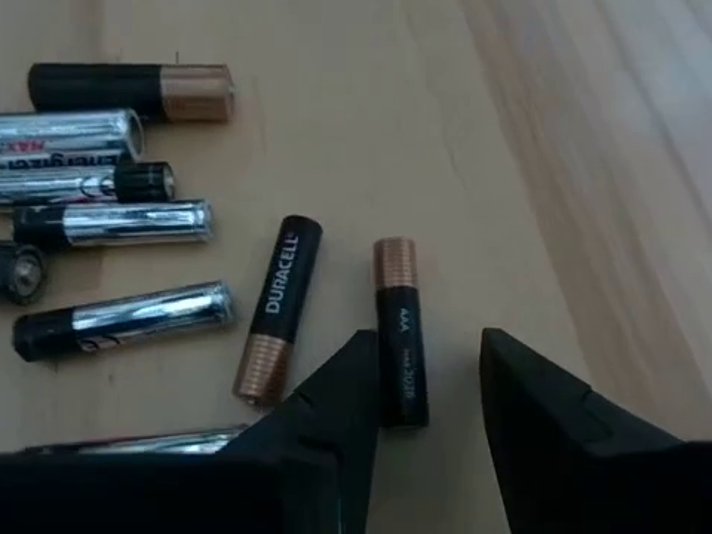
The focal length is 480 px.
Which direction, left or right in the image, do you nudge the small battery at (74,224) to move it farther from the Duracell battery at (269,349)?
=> Left.
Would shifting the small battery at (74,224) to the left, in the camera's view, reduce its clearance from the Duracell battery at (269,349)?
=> No.
